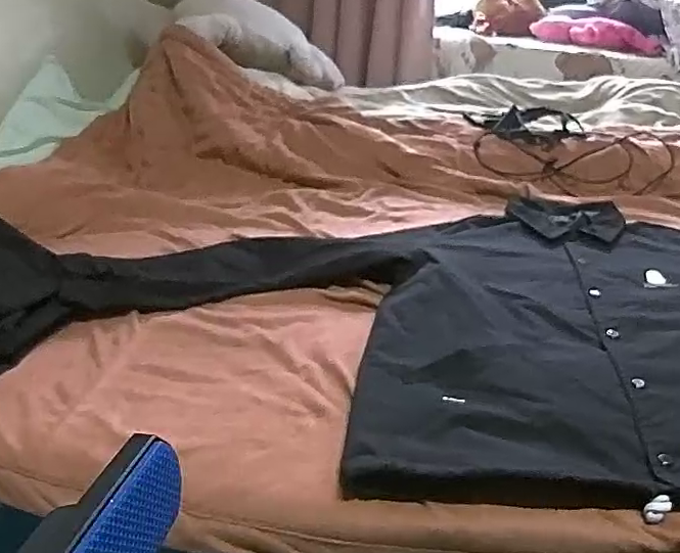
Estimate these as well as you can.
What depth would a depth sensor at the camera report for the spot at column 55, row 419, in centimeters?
47.1 cm
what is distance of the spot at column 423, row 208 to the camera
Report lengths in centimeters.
101.2 cm
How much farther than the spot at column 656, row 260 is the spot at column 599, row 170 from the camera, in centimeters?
34.9 cm
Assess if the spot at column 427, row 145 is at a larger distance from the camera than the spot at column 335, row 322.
Yes
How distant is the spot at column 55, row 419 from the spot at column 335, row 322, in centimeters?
28.3 cm
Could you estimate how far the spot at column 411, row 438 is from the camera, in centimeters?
40.8 cm
